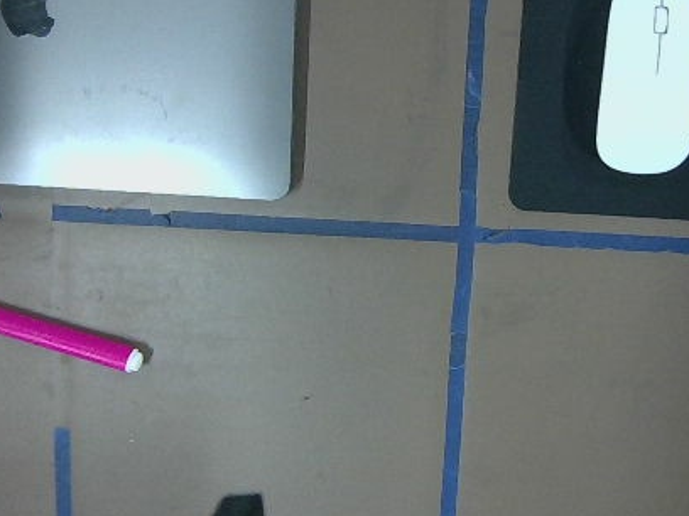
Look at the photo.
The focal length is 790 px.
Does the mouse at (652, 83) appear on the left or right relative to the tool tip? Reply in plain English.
To grasp the mouse at (652, 83), the jaws have to slide right.
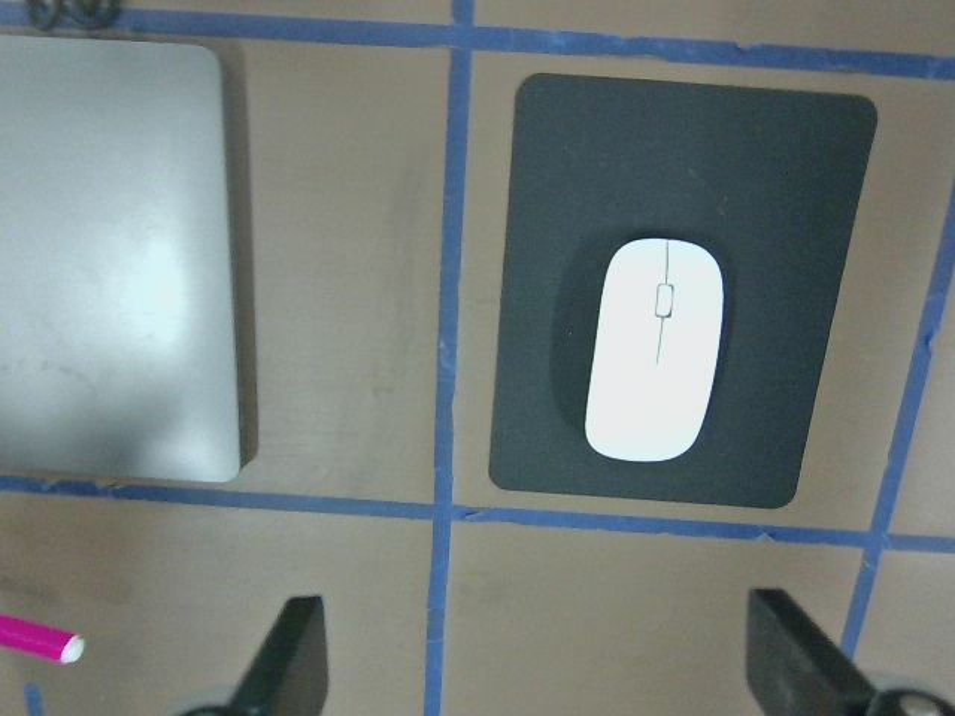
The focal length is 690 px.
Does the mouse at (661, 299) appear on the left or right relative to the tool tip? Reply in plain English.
To grasp the mouse at (661, 299), the jaws have to slide right.
